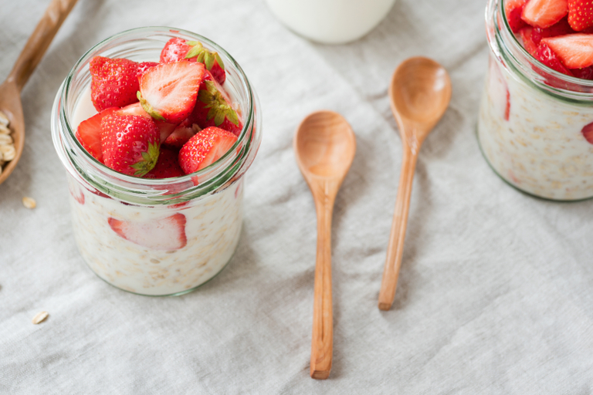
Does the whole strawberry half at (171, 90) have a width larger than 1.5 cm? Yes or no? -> Yes
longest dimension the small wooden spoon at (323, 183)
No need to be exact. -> Judging from the image, the small wooden spoon at (323, 183) is about 15 cm long.
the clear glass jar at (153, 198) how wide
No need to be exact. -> A grasp on the clear glass jar at (153, 198) requires a jaw opening of about 9 cm.
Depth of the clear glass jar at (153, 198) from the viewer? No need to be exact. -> The camera sees the clear glass jar at (153, 198) at a depth of 50 cm.
